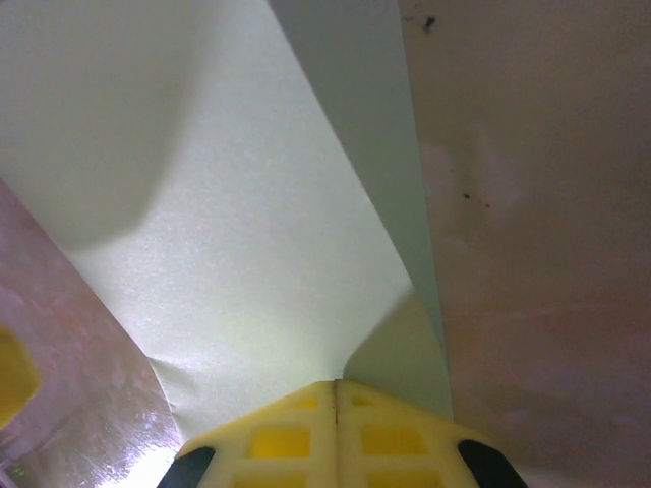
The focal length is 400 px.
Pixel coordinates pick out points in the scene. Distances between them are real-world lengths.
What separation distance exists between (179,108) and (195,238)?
3.3 cm

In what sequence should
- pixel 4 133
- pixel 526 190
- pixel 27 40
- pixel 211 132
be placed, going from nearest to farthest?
pixel 526 190, pixel 211 132, pixel 27 40, pixel 4 133

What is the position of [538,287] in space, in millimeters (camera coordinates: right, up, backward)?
(34, -7, -64)

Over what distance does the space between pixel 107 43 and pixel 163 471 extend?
154mm

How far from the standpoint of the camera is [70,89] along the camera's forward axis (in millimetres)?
115

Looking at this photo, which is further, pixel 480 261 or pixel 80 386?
pixel 80 386

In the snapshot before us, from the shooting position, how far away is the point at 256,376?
0.108 m

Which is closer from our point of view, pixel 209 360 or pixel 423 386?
pixel 423 386

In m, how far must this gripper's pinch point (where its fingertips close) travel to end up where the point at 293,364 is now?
0.014

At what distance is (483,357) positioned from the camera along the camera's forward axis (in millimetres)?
73

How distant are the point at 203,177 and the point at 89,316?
0.318ft

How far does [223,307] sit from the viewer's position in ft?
0.353

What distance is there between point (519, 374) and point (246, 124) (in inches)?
2.87

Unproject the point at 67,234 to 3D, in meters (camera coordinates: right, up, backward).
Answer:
(-0.097, 0.004, -0.146)

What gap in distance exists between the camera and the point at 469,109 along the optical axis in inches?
2.46

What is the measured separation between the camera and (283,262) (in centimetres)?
9.1

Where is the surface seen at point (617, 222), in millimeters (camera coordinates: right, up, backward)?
(42, 3, -56)

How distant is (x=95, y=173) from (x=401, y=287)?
104mm

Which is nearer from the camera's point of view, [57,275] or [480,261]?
[480,261]

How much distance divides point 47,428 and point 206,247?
20.2cm

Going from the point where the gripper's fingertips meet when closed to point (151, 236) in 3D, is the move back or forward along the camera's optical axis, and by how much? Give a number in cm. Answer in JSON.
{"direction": "forward", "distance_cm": 2.4}

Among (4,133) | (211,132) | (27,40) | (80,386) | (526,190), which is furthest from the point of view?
(80,386)

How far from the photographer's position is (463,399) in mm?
77

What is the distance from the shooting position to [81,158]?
125 millimetres

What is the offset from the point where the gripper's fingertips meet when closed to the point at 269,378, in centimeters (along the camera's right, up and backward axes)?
(-1.8, 0.1, -1.3)

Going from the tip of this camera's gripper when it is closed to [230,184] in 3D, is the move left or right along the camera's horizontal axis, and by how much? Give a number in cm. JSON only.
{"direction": "left", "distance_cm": 2.5}

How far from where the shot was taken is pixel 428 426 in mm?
69
